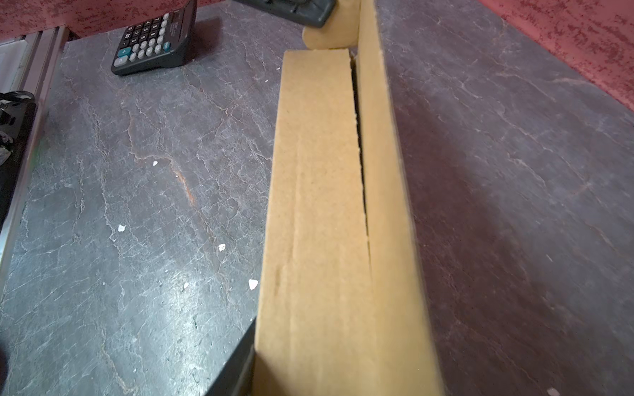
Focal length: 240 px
What's farther from the viewpoint: point (90, 387) or the black calculator at (152, 41)?
black calculator at (152, 41)
Distance of the black calculator at (152, 41) relative to point (546, 251) (centimetres)? Leave out the unit.
56.1
Point (187, 382) vs point (546, 251): is the first one farther from the camera?
No
Looking at this photo, what's the depth of point (67, 327) (centimetres)? Leave out the unit.
21.3
Guess how far point (188, 123) is from the lens. [centimetres] Leave out the unit.
31.7
I want to know how far point (55, 30) is from the camera. [centimetres] Leave out the unit.
44.6
